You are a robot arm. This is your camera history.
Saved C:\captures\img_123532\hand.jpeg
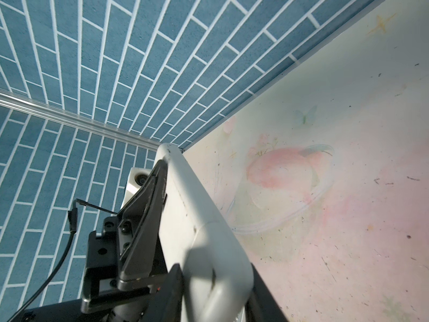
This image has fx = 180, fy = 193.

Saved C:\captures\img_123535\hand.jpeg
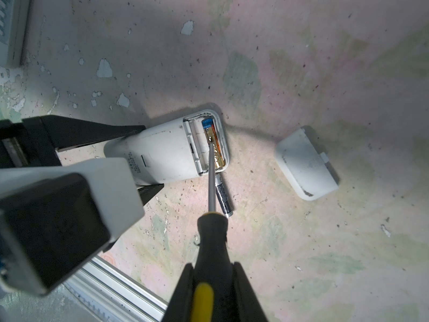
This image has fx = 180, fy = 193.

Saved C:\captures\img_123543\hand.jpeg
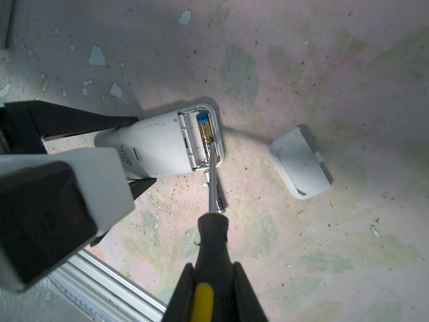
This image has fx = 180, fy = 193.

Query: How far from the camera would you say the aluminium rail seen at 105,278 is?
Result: 26.9 cm
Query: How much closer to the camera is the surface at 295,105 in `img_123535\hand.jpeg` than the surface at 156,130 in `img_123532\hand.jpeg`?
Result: 54.4 cm
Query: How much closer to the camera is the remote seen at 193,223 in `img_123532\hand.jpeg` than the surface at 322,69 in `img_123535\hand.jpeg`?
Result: 4.8 cm
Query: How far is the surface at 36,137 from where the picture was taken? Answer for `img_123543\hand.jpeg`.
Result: 10.9 cm
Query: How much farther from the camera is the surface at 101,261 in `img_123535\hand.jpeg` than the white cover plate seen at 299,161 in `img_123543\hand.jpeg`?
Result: 12.7 cm
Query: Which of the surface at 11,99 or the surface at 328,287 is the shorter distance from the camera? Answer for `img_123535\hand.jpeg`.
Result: The surface at 328,287
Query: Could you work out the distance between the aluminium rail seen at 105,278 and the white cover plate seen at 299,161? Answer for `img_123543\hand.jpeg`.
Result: 31.6 cm
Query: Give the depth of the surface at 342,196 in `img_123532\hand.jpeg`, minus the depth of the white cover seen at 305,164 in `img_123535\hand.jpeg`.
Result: 11.1 cm
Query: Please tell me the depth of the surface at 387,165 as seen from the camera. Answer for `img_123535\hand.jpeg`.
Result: 14.0 cm
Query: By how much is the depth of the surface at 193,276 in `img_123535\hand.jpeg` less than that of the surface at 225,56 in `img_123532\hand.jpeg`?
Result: 33.1 cm
